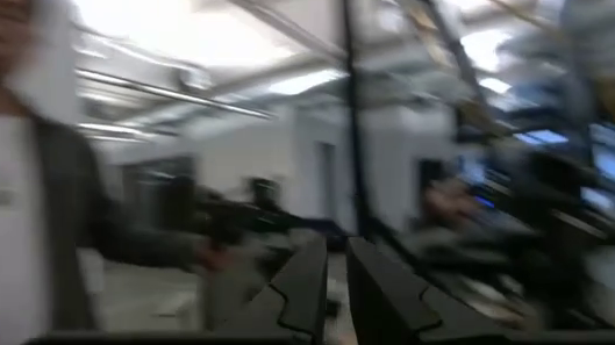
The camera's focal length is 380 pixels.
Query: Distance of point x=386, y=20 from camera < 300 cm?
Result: no
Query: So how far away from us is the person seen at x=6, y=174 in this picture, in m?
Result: Approximately 0.654 m.
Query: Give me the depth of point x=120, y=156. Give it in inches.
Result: About 198.8 in from the camera.
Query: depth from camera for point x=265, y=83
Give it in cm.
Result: I'd estimate 515.1 cm.
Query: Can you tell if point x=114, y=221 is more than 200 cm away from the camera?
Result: no
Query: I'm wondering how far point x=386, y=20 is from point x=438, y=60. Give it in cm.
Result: Close to 96.6 cm.
